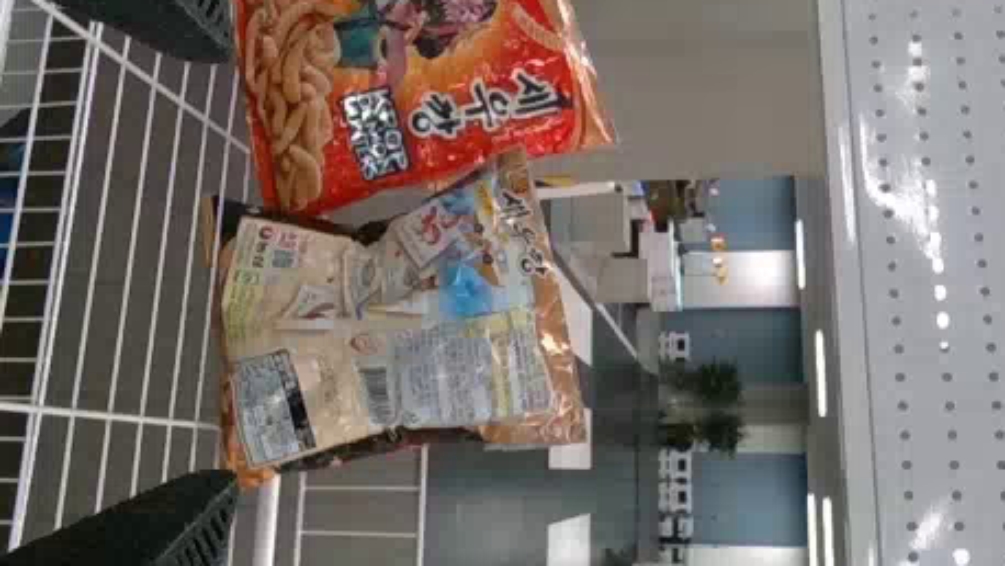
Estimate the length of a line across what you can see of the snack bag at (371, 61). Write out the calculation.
Actual size ≈ 20.1 cm
Edges: (246, 84), (576, 25)
Apparent size = √((576 - 246)² + (84 - 25)²) = 335 px
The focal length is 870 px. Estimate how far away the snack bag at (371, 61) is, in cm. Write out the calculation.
Distance from the camera = focal length · actual size / apparent size = 870 · 20.1 / 335 = 52.2 cm
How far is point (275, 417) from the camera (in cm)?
45.8
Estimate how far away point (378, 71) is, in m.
0.510
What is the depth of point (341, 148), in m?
0.511
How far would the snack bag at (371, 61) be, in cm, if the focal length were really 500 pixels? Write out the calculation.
Distance from the camera = focal length · actual size / apparent size = 500 · 20.1 / 335 = 30.0 cm
